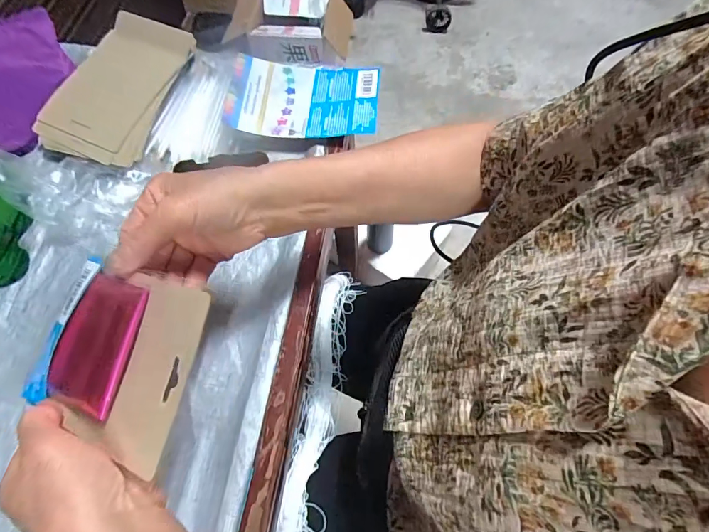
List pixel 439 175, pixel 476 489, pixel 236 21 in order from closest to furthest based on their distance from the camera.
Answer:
pixel 476 489 < pixel 439 175 < pixel 236 21

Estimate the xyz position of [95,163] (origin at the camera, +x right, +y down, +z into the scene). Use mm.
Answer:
(-302, -119, 472)

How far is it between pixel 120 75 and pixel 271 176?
338 mm

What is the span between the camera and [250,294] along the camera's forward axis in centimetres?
41.7

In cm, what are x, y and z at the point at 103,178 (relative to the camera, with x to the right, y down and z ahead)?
(-29.5, -10.2, 47.5)

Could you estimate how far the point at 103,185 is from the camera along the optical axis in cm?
47.9

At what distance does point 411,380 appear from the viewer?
356 millimetres

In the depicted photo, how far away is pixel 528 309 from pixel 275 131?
1.192 ft

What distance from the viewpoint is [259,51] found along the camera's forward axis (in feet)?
4.172

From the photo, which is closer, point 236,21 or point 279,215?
point 279,215

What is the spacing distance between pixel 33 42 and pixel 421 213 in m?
0.589

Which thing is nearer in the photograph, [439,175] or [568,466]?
[568,466]

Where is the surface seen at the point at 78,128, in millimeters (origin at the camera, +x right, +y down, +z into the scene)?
(-328, -164, 482)

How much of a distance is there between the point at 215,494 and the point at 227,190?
24.9 centimetres

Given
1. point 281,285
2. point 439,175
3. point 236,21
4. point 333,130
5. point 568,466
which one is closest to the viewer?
point 568,466

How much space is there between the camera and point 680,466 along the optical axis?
0.154 meters

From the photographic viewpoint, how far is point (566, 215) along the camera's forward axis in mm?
251

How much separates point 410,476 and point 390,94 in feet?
4.750

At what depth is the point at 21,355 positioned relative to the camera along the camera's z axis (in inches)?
15.60

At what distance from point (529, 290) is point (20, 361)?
463 millimetres

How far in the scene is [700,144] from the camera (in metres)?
0.196

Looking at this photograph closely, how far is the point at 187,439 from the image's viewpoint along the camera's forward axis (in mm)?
364

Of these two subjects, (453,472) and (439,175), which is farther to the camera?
(439,175)
